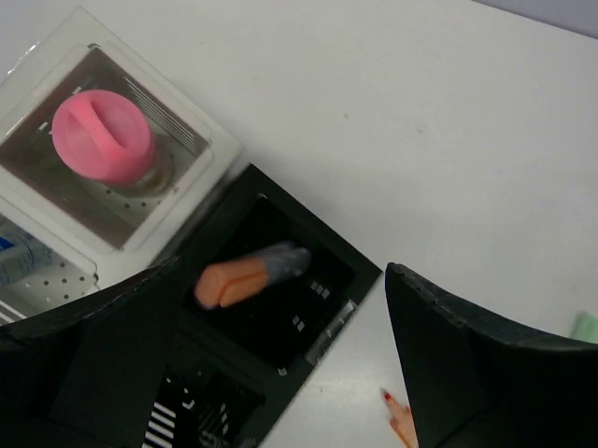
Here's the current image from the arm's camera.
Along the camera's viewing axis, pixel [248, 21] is 32.7 centimeters out.
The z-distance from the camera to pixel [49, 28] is 28.8 centimeters.
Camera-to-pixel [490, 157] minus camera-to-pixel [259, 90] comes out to 6.6 centimeters.
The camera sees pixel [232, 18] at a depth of 32.3 centimeters.
